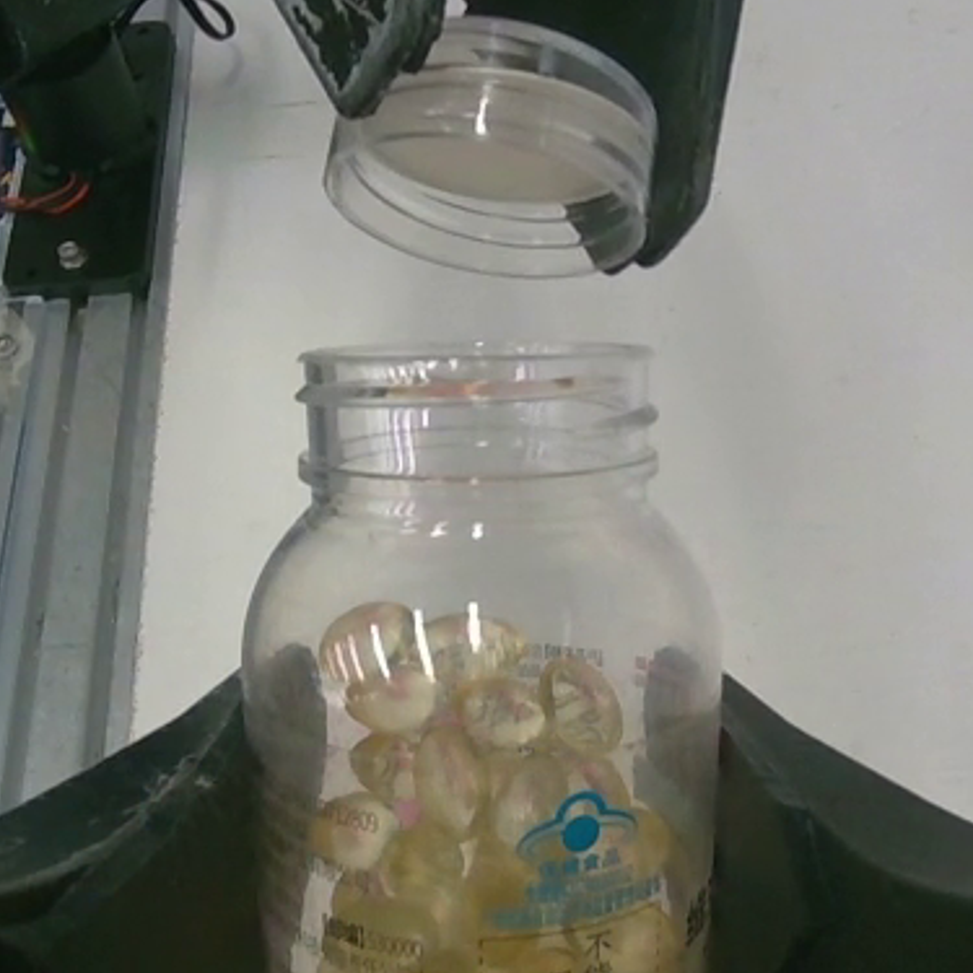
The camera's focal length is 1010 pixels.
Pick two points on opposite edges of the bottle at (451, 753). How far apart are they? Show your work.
Real span ≈ 4.6 cm
Edge pixels: (259, 756), (715, 750)
Apparent span = √((715 - 259)² + (756 - 750)²) = 456 px
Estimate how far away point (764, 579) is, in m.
0.401
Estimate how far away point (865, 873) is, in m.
0.069
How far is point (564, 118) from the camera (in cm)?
11.0
